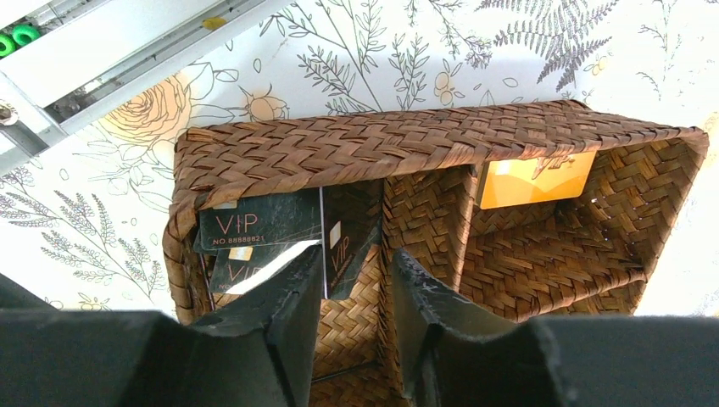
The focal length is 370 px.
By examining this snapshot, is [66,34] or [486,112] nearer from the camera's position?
[66,34]

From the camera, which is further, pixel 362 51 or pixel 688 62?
pixel 688 62

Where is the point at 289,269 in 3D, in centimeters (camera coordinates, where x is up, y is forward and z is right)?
(-1.9, 11.2, -2.2)

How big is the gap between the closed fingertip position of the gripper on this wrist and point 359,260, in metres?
0.075

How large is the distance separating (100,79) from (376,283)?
0.191 meters

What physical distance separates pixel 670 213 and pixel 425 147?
17.2 centimetres

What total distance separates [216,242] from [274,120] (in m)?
0.066

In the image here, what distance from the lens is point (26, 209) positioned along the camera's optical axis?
0.159 metres

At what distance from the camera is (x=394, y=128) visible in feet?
0.522

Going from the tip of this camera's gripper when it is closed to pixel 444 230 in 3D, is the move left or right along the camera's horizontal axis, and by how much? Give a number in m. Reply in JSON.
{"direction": "right", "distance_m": 0.039}

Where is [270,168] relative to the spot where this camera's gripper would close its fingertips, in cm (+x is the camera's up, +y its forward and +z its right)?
(3.2, -2.8, -2.8)

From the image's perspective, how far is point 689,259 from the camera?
41.0cm

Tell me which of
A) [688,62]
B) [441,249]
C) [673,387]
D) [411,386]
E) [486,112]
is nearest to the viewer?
[673,387]

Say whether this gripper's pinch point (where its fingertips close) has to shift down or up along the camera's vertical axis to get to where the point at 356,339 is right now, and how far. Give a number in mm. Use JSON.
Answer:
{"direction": "down", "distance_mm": 78}

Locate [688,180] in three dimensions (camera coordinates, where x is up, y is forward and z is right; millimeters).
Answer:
(15, 198, 179)

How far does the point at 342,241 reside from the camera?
0.686ft

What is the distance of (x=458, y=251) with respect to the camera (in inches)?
6.02

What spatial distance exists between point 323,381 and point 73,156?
20.9cm

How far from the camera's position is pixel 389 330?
0.248 meters

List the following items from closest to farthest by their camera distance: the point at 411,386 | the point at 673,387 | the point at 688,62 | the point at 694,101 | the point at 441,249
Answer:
the point at 673,387, the point at 411,386, the point at 441,249, the point at 688,62, the point at 694,101

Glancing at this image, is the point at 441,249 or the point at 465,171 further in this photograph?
the point at 441,249

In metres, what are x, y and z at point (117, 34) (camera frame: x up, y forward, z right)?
(0.077, 0.160, -0.108)

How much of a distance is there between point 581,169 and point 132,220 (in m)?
0.265

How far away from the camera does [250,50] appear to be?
0.165m

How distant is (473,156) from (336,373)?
0.676 ft

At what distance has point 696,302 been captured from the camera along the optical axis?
46.7cm

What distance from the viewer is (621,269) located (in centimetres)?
22.9
